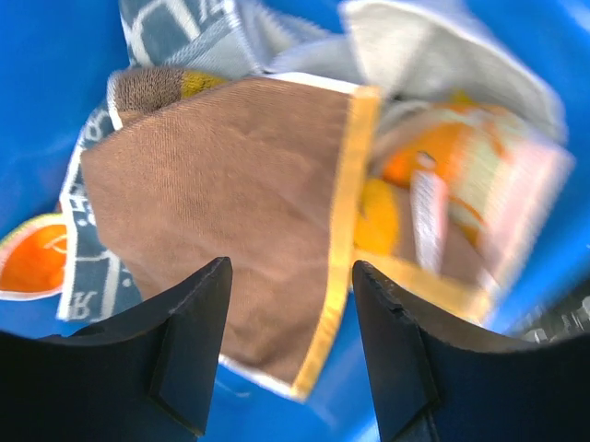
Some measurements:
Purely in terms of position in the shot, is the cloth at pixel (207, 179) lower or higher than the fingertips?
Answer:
Higher.
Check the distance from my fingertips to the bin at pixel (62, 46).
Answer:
~189 millimetres.
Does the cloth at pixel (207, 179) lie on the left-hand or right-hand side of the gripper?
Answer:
Left.
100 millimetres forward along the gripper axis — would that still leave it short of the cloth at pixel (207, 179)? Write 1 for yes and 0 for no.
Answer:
0
